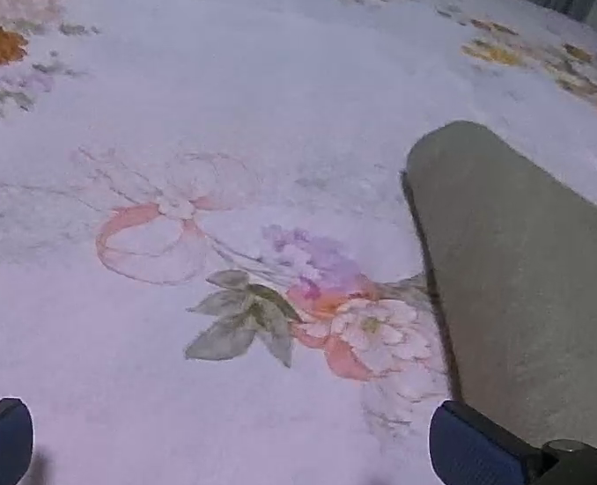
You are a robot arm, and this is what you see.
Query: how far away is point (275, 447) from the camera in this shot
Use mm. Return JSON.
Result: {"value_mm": 193}
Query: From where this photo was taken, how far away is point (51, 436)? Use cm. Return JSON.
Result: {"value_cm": 17.0}
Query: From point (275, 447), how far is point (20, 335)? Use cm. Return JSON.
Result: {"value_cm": 8.8}
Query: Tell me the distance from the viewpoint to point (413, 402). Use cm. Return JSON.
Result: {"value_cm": 22.7}
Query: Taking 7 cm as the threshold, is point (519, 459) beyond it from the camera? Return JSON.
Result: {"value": true}
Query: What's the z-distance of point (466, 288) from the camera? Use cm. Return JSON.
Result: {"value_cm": 25.6}
